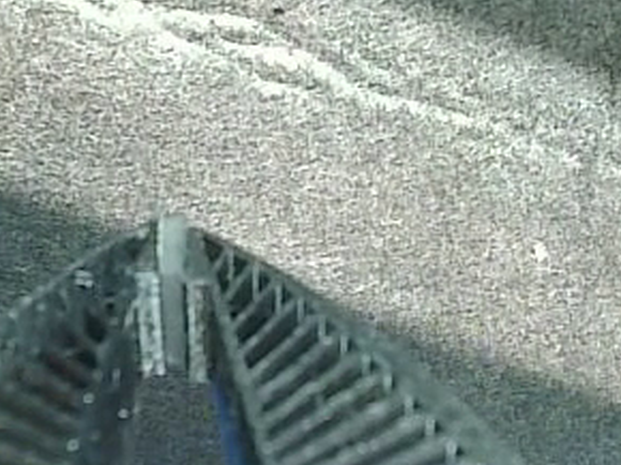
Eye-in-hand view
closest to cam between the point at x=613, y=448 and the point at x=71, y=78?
The point at x=71, y=78.
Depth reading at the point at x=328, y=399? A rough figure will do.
4 in.
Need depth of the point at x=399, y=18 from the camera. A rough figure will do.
8 in.
